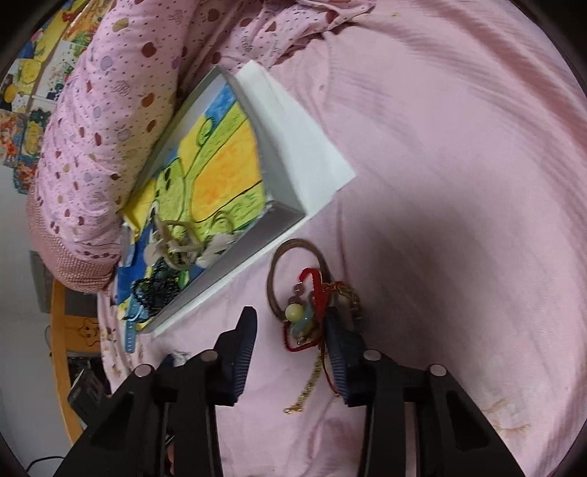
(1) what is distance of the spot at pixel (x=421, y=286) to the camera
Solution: About 9.5cm
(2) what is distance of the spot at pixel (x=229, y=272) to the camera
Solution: About 18.6cm
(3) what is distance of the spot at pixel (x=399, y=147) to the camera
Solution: About 10.5cm
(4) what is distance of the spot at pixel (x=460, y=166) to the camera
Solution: About 8.2cm
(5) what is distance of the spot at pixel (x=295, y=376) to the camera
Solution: About 13.7cm
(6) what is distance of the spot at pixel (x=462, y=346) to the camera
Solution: About 7.6cm
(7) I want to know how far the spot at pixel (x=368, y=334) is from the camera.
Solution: About 11.0cm
